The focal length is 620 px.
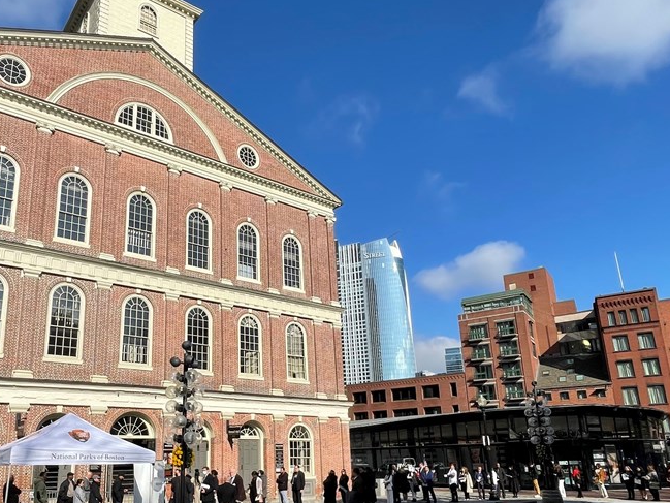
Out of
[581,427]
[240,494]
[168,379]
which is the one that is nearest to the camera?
[240,494]

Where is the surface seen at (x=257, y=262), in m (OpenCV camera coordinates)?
(-4.18, 0.55, 32.30)

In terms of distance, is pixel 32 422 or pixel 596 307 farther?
pixel 596 307

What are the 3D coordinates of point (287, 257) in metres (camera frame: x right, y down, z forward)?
(-2.75, 0.28, 34.05)

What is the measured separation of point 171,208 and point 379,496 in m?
20.6

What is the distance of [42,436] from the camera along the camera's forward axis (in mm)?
14104

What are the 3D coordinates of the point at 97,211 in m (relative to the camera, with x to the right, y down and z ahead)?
(-10.26, -1.74, 25.54)

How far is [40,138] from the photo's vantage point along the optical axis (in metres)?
24.4

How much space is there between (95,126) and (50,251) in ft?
21.1

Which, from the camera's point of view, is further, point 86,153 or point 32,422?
point 86,153

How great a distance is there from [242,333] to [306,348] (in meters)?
4.19

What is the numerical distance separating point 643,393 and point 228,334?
52.7 meters

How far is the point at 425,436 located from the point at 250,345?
95.2 feet

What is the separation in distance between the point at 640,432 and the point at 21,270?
4525 centimetres

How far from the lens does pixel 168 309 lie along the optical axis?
26.8m

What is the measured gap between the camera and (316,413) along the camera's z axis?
32.2 m

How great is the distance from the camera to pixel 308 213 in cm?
3604

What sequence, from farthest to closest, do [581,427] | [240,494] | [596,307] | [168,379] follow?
[596,307] → [581,427] → [168,379] → [240,494]

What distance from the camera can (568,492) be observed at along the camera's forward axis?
40.6 metres

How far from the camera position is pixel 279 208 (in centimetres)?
3428

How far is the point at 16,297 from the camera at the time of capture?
22.1 metres

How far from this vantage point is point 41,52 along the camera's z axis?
83.5 ft

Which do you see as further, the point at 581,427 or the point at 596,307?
the point at 596,307
